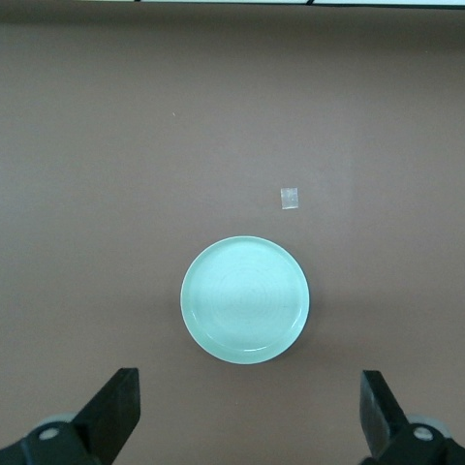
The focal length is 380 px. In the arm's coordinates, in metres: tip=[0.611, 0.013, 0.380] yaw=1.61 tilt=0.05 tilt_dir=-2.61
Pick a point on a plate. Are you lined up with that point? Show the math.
Plate: at (245, 290)
Where the gripper would land: (275, 268)
Error right in the image ≈ -0.044 m
Error up in the image ≈ -0.031 m
Image right, in the arm's axes = (cos(yaw), sin(yaw)) = (cos(1.61), sin(1.61)) = (-0.039, 0.999)
Image up, in the arm's axes = (-sin(yaw), cos(yaw)) = (-0.999, -0.039)
Move = error right × image right + error up × image up = -0.044 × (-0.039, 0.999) + (-0.031) × (-0.999, -0.039) = (0.033, -0.043) m
Target = tip + move = (0.611, 0.013) + (0.033, -0.043) = (0.644, -0.030) m
Length of the move = √(0.033² + (-0.043)²) = 0.054 m
Lined up (within 0.02 m)? 0.054 ≥ 0.02, so no
